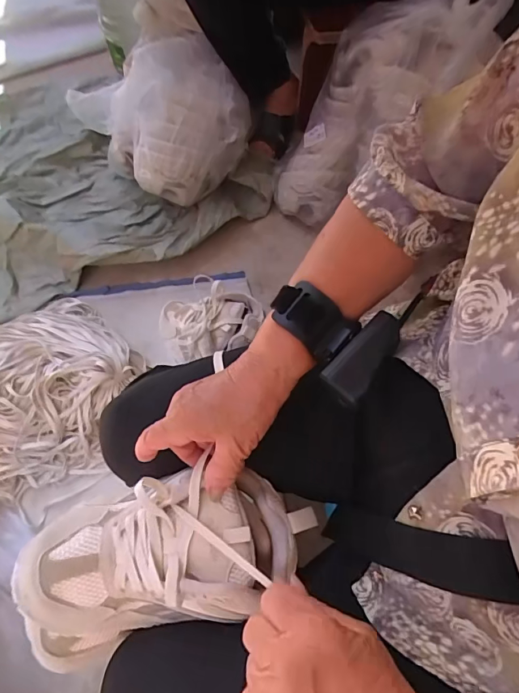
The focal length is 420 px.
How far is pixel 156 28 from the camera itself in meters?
0.926

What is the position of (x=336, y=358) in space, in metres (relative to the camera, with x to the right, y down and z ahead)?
(0.054, 0.008, 0.294)

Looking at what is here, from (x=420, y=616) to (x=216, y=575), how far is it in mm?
144

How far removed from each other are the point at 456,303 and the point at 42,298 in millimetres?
908

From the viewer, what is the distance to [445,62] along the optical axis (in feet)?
2.590

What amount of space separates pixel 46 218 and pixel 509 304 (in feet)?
3.440

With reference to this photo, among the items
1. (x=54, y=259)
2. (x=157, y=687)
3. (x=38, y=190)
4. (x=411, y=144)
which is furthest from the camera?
(x=38, y=190)

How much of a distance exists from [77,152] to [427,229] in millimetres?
1087

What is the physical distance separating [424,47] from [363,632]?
94.4cm

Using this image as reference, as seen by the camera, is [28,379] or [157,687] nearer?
[157,687]

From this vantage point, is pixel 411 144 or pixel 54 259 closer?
pixel 411 144

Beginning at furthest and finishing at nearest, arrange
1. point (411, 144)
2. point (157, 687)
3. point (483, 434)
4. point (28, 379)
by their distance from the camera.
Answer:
1. point (28, 379)
2. point (157, 687)
3. point (411, 144)
4. point (483, 434)

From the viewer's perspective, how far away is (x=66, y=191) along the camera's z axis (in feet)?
3.394

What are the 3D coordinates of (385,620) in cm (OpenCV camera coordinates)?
(8.8, 19.0, 29.5)

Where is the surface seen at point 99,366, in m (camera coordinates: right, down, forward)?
(-0.273, 0.033, 0.724)

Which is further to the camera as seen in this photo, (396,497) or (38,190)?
(38,190)

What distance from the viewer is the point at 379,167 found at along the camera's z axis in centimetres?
27.6

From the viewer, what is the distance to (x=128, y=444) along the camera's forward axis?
40.6 centimetres

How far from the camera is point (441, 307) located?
334mm

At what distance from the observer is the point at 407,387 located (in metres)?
0.296

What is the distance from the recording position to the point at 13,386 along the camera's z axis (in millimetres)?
747

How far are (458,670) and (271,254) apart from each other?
0.814 metres

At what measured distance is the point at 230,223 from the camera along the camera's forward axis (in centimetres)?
95.3
